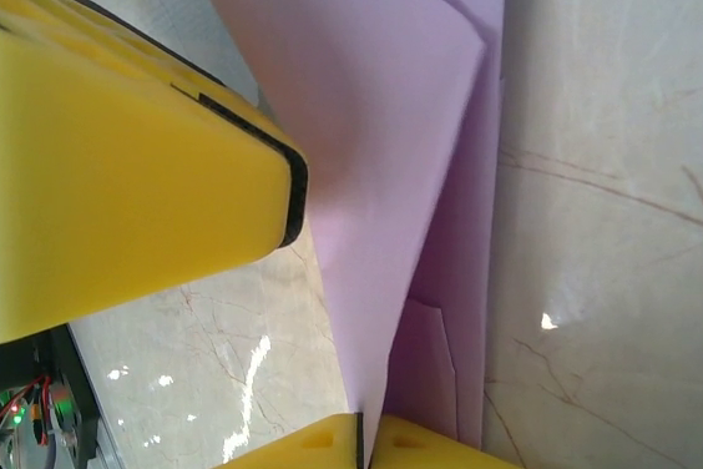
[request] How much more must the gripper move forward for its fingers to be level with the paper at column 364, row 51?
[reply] 0.024 metres
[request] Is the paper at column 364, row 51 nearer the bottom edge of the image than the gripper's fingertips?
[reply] no
